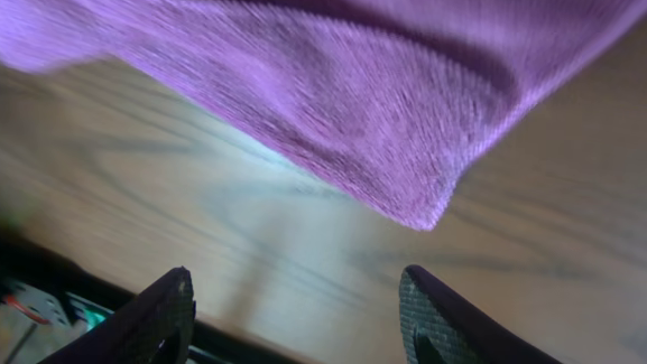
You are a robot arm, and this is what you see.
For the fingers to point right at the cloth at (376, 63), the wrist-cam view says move up.
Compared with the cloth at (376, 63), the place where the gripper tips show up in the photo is lower.
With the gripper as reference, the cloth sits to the right.
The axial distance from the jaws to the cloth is 0.063 metres.
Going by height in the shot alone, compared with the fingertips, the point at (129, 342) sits lower.
